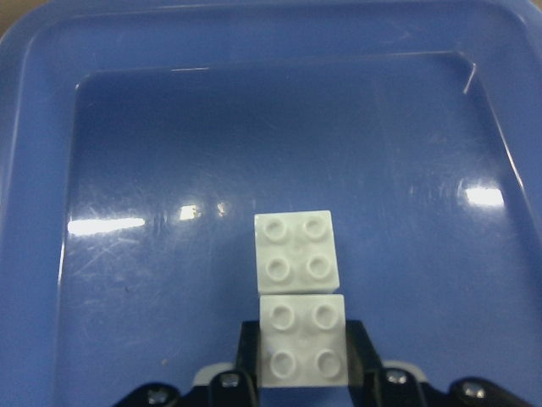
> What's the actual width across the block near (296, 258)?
The real-world width of the block near (296, 258) is close to 3.1 cm.
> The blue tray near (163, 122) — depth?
The blue tray near (163, 122) is at a depth of 19.8 cm.
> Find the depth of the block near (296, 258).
Along the camera's viewing axis, the block near (296, 258) is 15.4 cm out.
